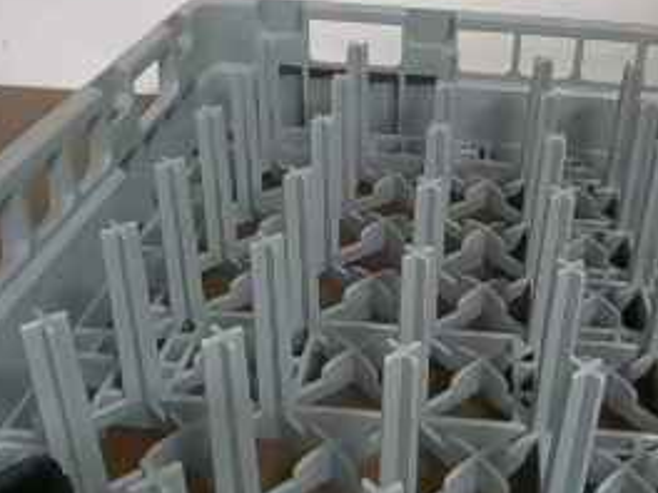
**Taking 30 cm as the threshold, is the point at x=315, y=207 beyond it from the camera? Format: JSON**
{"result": true}

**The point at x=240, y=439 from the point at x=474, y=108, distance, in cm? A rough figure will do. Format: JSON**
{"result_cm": 32}

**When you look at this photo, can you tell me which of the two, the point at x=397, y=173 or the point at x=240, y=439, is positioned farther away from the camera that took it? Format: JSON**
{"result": "point at x=397, y=173"}

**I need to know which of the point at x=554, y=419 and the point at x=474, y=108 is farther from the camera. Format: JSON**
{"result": "point at x=474, y=108"}

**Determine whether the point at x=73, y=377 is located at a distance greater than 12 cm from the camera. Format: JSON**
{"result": true}

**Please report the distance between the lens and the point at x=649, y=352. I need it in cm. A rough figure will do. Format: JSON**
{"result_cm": 34}

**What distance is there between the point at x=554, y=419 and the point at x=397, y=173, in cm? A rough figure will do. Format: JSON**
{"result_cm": 22}

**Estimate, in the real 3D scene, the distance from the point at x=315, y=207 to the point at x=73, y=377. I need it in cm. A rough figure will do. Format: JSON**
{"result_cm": 16}

